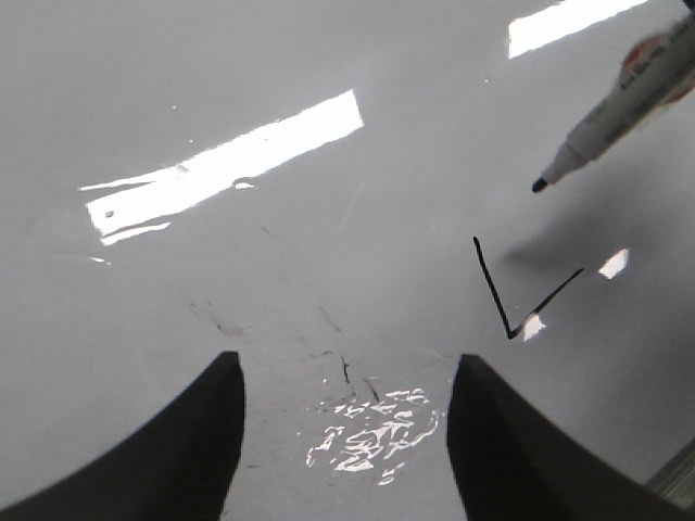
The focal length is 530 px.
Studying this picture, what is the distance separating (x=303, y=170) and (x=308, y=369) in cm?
9.0

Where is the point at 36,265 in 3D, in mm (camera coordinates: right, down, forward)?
(-118, 10, 204)

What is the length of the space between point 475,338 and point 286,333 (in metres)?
0.086

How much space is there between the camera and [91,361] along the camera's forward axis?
0.653 ft

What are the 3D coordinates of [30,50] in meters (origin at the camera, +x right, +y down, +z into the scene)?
(-0.135, -0.080, 0.230)

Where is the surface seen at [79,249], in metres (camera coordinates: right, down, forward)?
(-0.105, 0.004, 0.210)

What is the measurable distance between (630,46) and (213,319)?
0.303m

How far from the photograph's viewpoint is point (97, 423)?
0.634 ft

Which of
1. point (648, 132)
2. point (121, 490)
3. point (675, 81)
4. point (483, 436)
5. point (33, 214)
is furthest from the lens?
point (648, 132)

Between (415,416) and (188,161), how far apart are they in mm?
145

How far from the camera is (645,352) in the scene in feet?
0.861

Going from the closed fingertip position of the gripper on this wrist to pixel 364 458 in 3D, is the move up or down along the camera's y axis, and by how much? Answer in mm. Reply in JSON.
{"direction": "down", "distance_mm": 54}

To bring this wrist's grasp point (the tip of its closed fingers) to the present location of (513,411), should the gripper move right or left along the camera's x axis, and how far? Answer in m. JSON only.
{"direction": "right", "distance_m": 0.028}

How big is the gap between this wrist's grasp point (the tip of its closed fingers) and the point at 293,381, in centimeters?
10.4

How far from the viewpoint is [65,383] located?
0.639 feet

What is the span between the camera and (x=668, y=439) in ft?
0.820

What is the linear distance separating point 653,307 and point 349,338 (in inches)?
6.31

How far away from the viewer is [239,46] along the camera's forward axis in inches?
10.20

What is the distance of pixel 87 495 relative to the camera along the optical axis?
0.064m

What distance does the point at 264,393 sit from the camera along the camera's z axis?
0.211m

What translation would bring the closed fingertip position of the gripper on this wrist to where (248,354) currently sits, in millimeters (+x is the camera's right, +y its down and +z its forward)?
(-39, 13, 98)

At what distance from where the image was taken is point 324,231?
0.786ft

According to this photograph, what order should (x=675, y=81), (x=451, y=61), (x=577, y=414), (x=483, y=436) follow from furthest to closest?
(x=451, y=61), (x=577, y=414), (x=675, y=81), (x=483, y=436)

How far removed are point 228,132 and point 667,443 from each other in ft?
0.809

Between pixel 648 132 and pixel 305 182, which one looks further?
pixel 648 132

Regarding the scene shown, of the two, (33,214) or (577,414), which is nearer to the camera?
(33,214)
